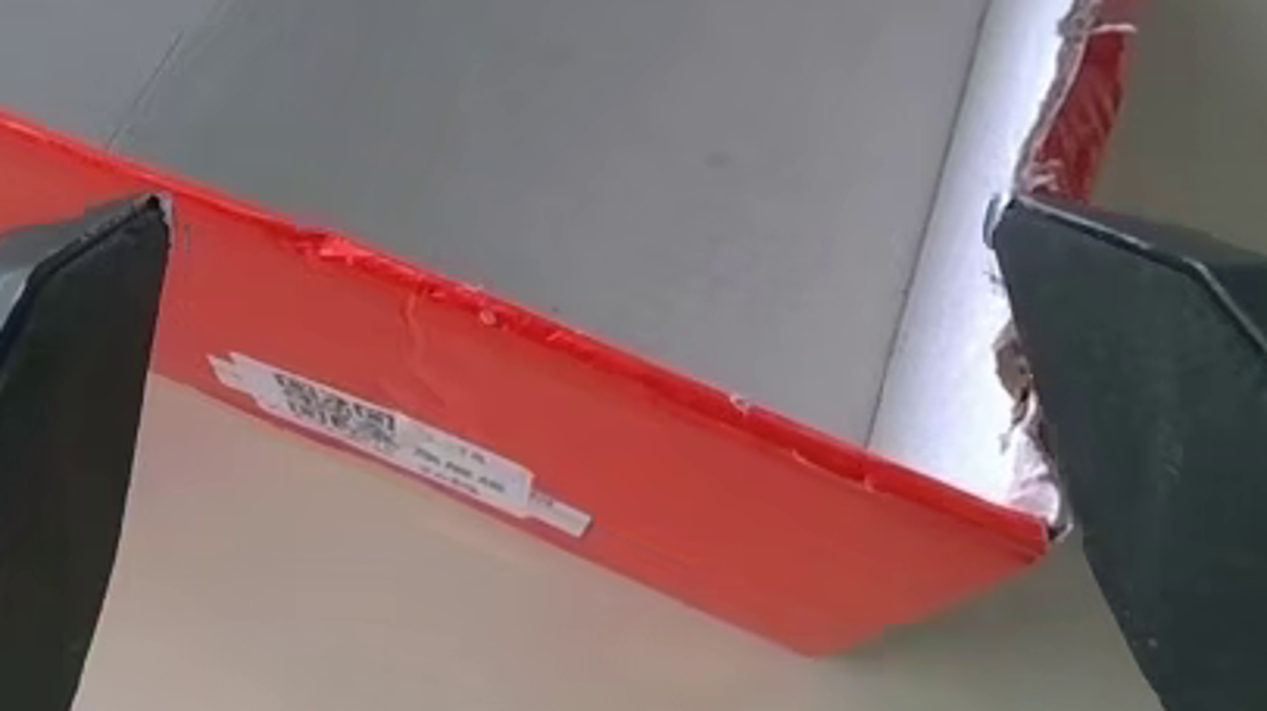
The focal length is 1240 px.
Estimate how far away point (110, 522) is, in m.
0.086
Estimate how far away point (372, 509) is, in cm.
19.2
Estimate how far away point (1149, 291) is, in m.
0.082
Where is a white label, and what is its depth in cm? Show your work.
Location: (382, 431)
Opposite edges: (212, 363), (587, 518)
Size in the image = sqrt((587 - 212)^2 + (518 - 363)^2) = 406 px
Real size: about 5.9 cm
Depth = focal length * real size / size in the image = 1240 * 5.9 / 406 = 18.0 cm
